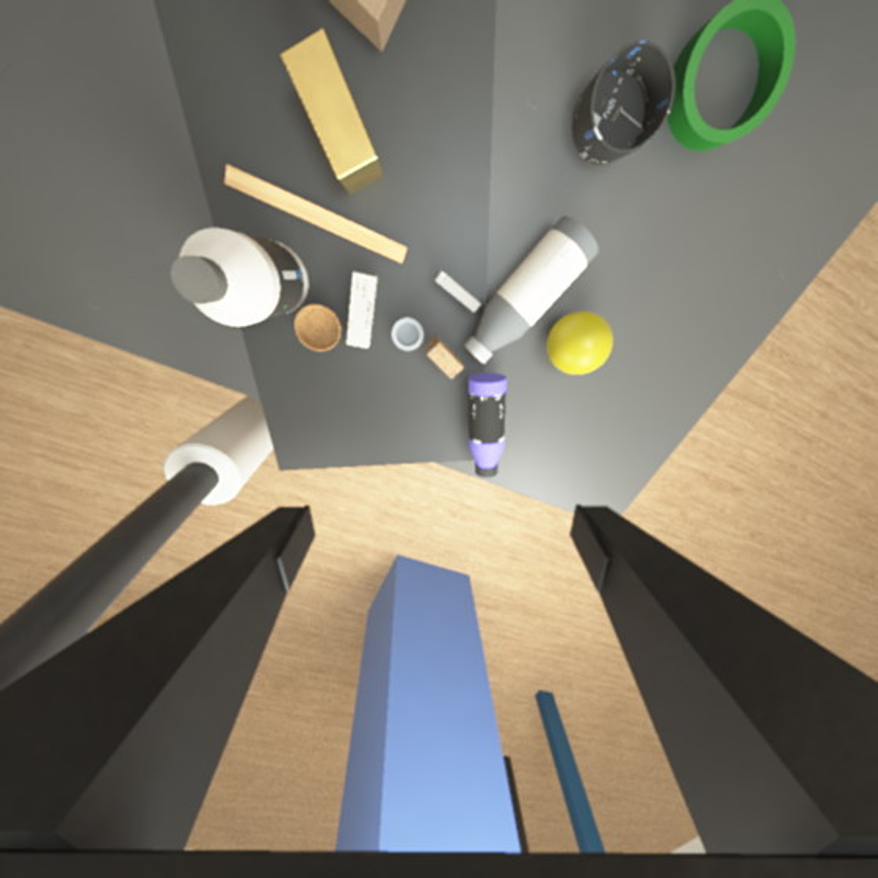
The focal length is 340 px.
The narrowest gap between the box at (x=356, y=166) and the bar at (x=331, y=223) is 2.2 centimetres.
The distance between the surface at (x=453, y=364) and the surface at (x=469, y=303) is 6.7 centimetres.
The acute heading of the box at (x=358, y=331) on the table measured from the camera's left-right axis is 78°.
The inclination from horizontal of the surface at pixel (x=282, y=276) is 90°.
